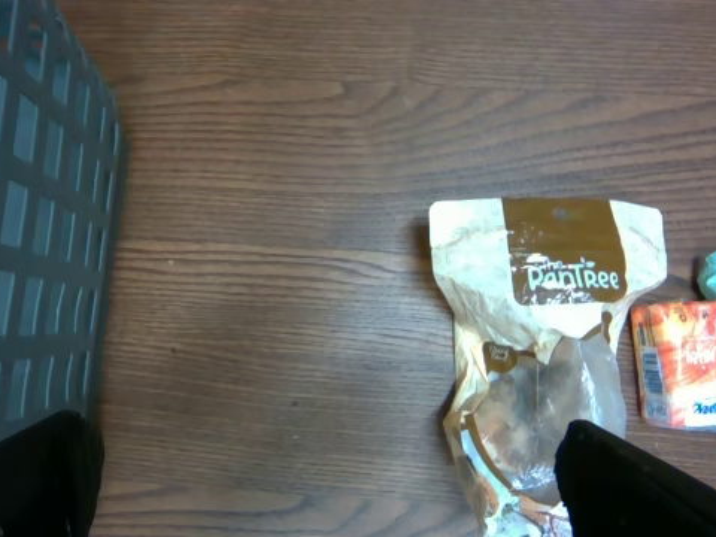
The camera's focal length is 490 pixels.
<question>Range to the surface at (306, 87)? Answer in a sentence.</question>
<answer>Along the camera's viewing axis, the surface at (306, 87) is 34.7 centimeters out.</answer>
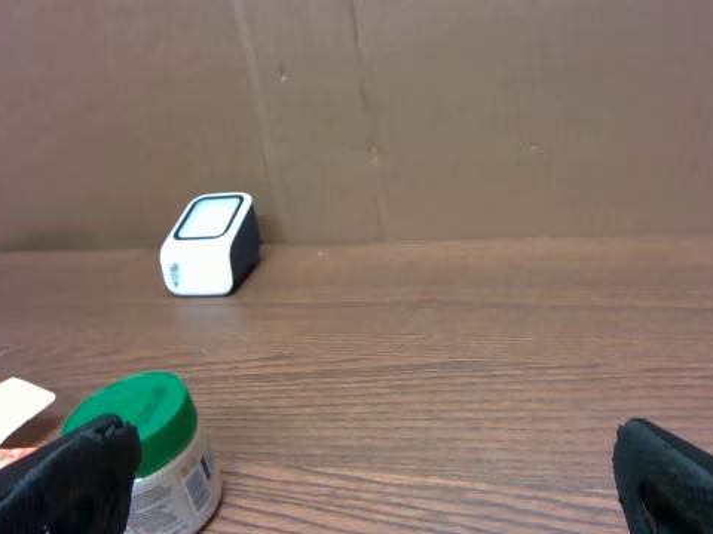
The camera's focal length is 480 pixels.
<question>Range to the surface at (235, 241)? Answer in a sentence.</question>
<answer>Along the camera's viewing axis, the surface at (235, 241) is 56.8 centimeters out.</answer>
